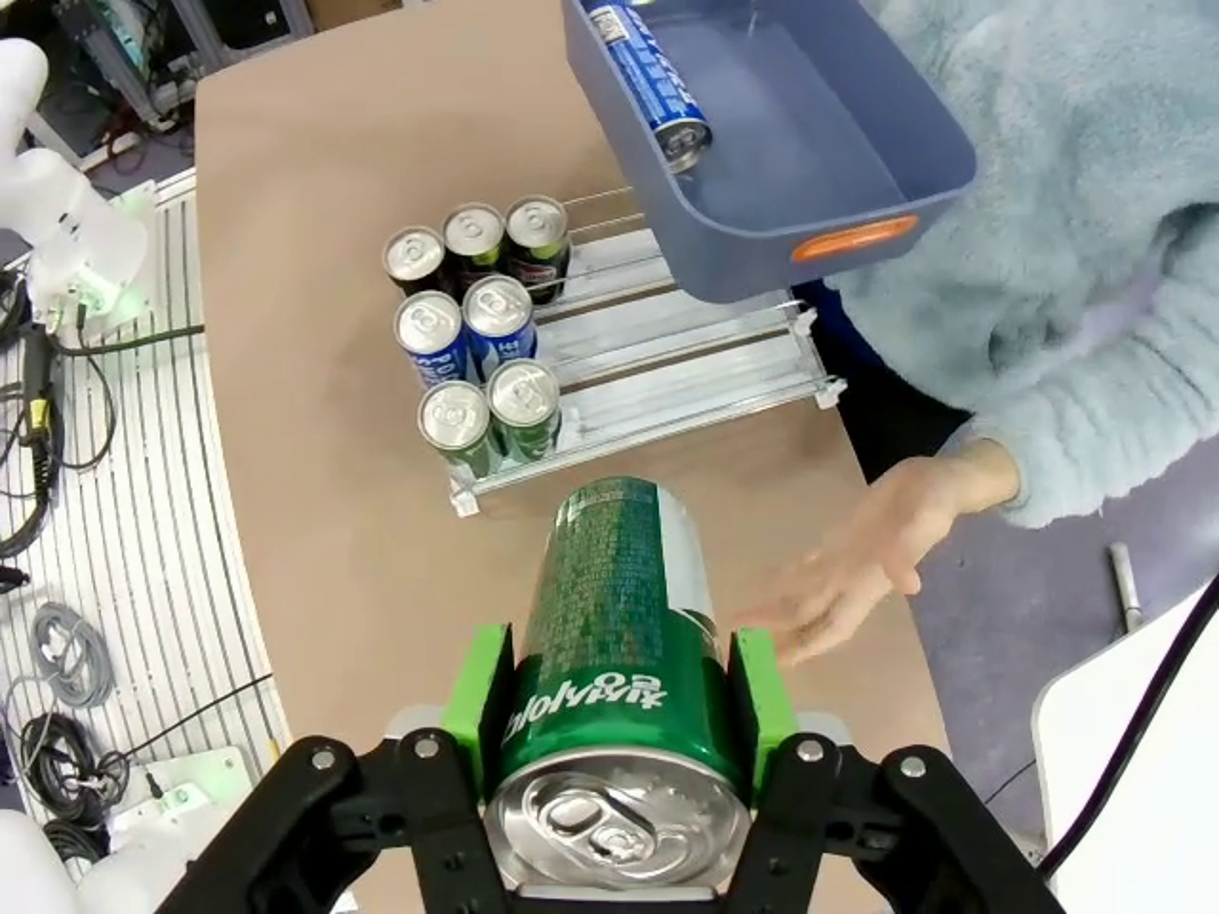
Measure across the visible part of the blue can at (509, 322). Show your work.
Real size ≈ 4.9 cm
Edge pixels: (469, 332), (532, 318)
Apparent size = sqrt((532 - 469)^2 + (332 - 318)^2) = 65 px
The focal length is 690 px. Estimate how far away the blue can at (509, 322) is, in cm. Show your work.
Depth = focal length * real size / apparent size = 690 * 4.9 / 65 = 52.0 cm
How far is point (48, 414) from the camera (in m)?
0.702
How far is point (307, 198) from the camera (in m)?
0.670
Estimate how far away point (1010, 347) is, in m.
0.544
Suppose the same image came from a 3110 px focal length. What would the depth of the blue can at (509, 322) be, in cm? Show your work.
Depth = focal length * real size / apparent size = 3110 * 4.9 / 65 = 234.4 cm
